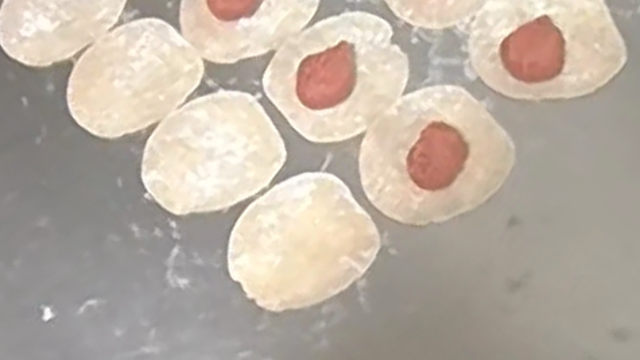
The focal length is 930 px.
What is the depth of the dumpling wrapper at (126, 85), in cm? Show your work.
Edges: (75, 121), (184, 38)
Actual span ≈ 8.4 cm
Apparent span = √((184 - 75)² + (121 - 38)²) = 137 px
Distance = focal length × actual span / apparent span = 930 × 8.4 / 137 = 57.0 cm
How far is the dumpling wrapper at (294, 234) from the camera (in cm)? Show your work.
Edges: (242, 290), (355, 199)
Actual span ≈ 8.0 cm
Apparent span = √((355 - 242)² + (290 - 199)²) = 145 px
Distance = focal length × actual span / apparent span = 930 × 8.0 / 145 = 51.3 cm
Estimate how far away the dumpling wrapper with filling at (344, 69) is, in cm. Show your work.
Edges: (283, 117), (392, 29)
Actual span ≈ 8.3 cm
Apparent span = √((392 - 283)² + (117 - 29)²) = 140 px
Distance = focal length × actual span / apparent span = 930 × 8.3 / 140 = 55.1 cm
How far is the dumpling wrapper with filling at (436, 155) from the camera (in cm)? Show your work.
Edges: (357, 157), (515, 157)
Actual span ≈ 8.8 cm
Apparent span = 515 - 357 = 158 px
Distance = focal length × actual span / apparent span = 930 × 8.8 / 158 = 51.8 cm
